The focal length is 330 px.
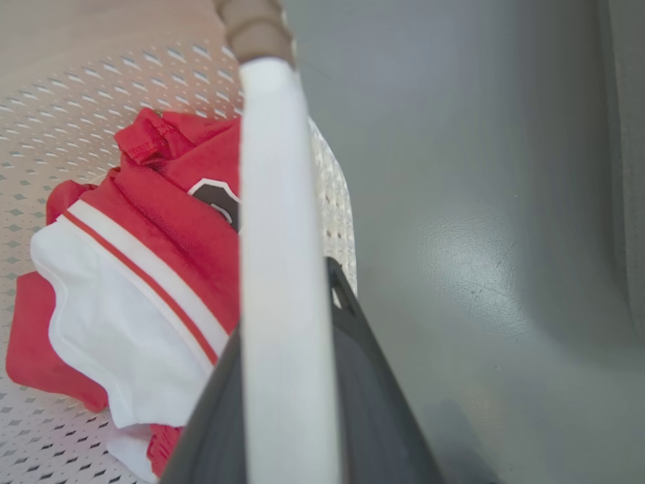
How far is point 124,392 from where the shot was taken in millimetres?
148

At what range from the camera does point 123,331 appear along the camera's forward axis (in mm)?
135

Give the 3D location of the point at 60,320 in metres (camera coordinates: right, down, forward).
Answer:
(-0.129, 0.039, 0.146)

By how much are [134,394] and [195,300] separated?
59 mm

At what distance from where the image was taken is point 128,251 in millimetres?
139

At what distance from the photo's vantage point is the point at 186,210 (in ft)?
0.488

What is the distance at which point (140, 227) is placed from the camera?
146mm

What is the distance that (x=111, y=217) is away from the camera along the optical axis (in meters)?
0.145

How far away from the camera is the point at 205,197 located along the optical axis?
155 mm

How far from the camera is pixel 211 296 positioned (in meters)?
0.140

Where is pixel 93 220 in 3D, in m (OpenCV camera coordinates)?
(-0.107, -0.010, 0.142)

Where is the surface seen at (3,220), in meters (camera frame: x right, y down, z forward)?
(-0.197, -0.014, 0.178)

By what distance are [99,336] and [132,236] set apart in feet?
0.158

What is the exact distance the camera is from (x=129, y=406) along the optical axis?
0.493ft
